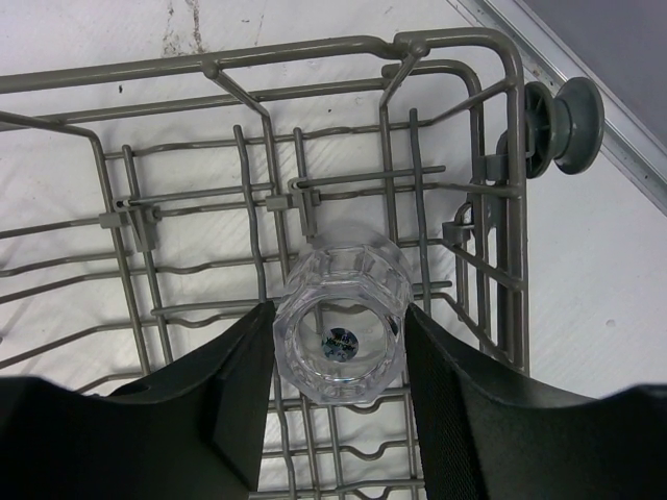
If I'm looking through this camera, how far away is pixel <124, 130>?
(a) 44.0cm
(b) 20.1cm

b

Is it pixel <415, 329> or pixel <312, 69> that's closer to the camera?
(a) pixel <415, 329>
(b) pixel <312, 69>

a

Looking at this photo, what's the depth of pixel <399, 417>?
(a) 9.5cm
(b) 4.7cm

a

